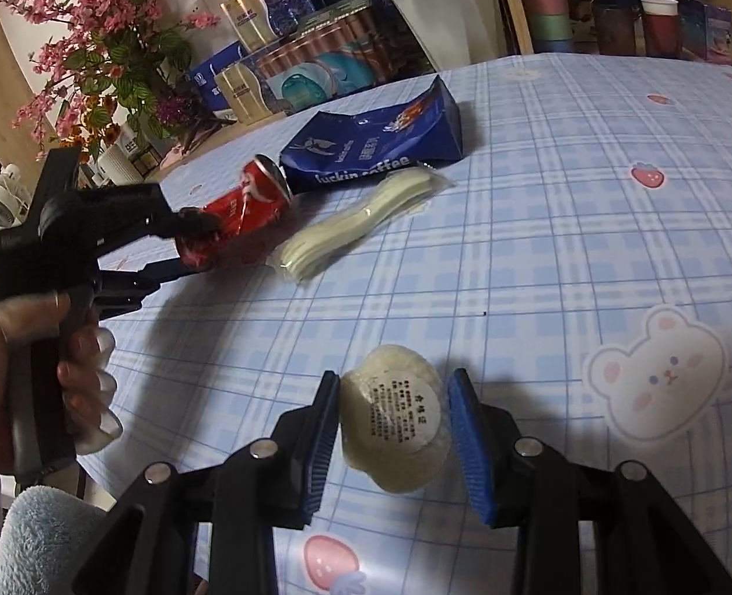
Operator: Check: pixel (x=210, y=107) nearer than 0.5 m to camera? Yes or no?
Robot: No
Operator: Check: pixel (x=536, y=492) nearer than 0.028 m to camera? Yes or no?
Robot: No
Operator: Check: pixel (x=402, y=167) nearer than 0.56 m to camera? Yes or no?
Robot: Yes
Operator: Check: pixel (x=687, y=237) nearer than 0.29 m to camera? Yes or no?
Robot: Yes
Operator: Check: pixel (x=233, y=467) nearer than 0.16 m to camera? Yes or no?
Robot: Yes
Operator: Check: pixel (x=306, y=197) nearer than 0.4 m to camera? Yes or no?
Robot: Yes
